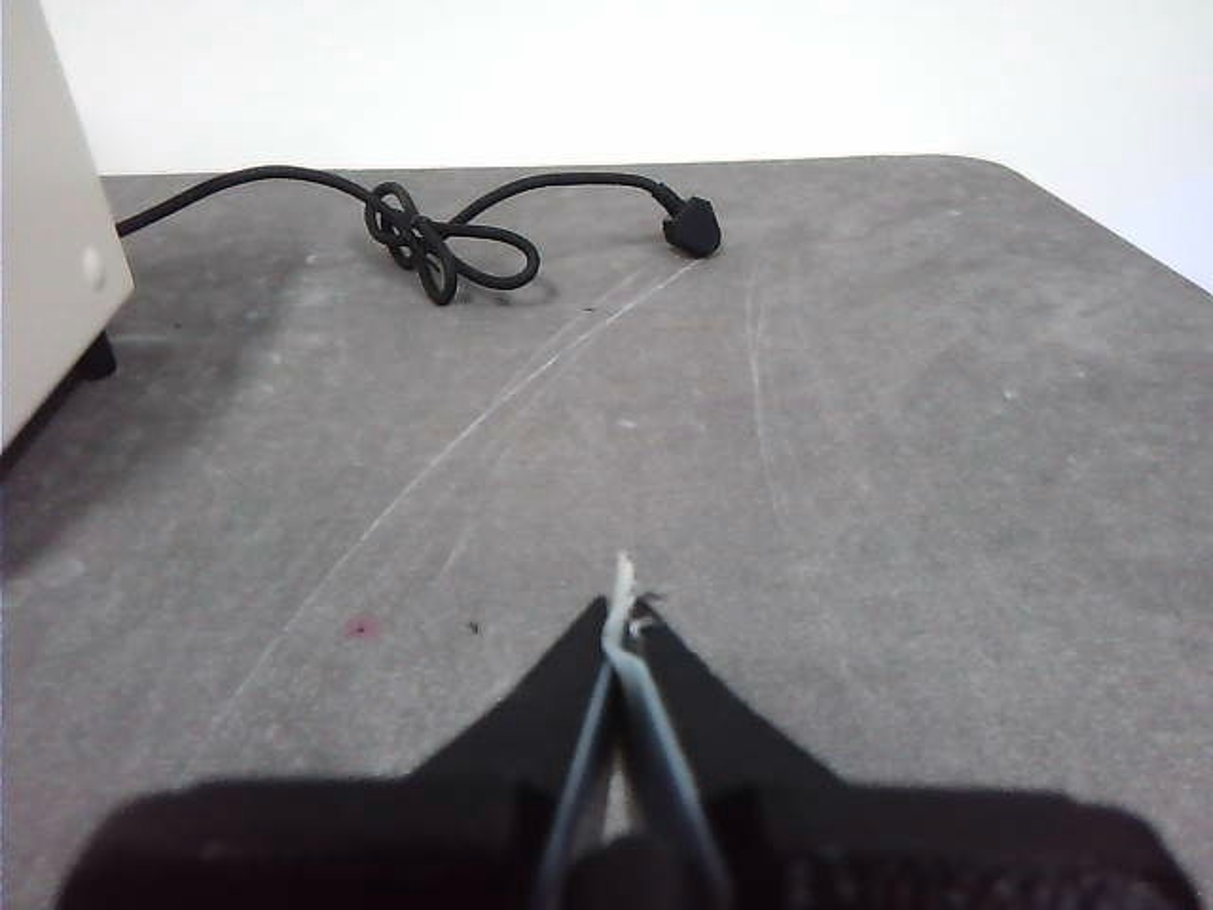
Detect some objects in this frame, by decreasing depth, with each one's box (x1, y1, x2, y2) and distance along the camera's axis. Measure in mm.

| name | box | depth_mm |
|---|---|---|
| black power cord | [116, 165, 720, 305] | 493 |
| white appliance | [0, 0, 133, 447] | 361 |

